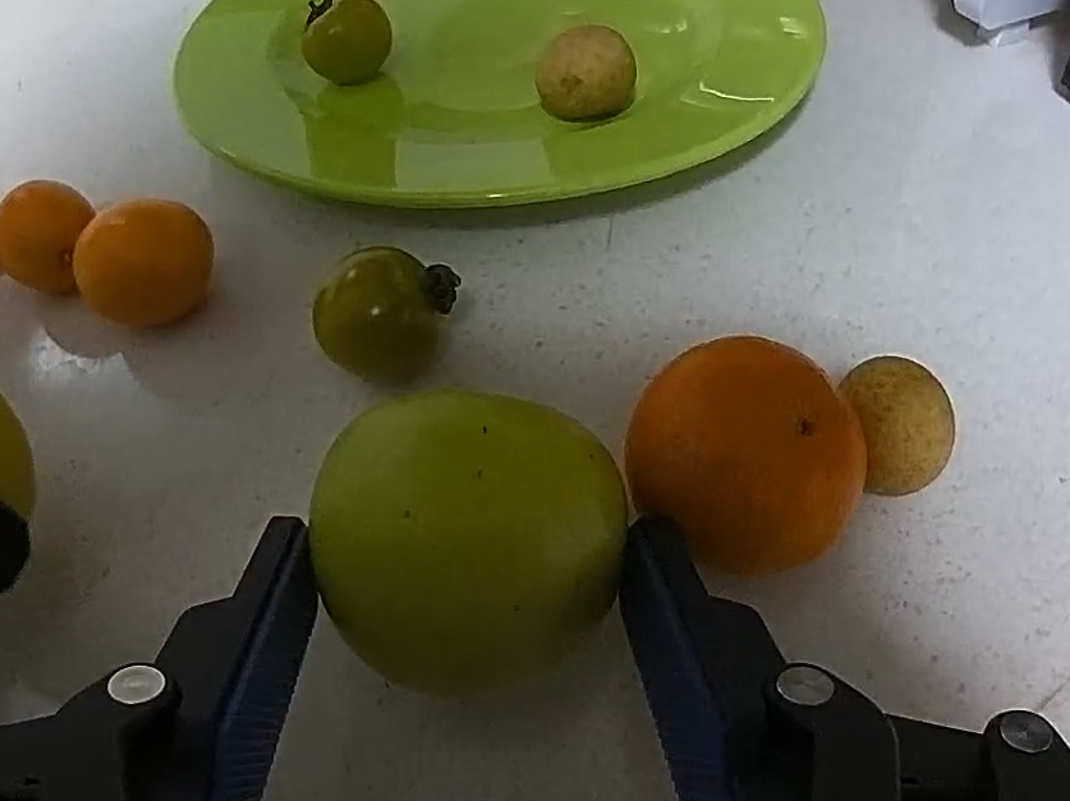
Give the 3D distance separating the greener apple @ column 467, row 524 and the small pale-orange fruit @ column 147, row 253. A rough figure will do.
The distance is about 11 centimetres.

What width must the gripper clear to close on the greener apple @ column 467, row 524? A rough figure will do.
Somewhere near 4 centimetres.

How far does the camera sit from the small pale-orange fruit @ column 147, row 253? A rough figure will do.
Close to 17 centimetres.

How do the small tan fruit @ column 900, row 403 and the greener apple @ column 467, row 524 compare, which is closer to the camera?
The greener apple, it seems.

